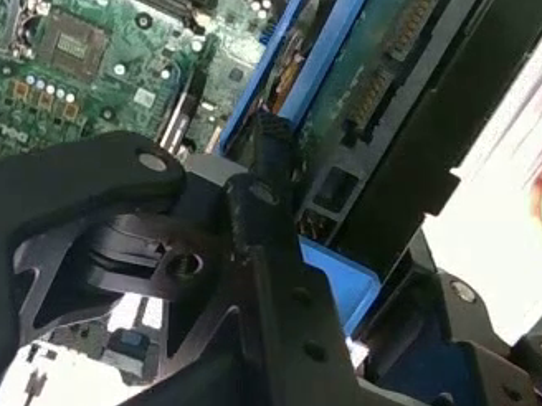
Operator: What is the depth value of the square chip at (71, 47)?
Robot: ~446mm
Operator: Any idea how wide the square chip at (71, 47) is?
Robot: ~42mm
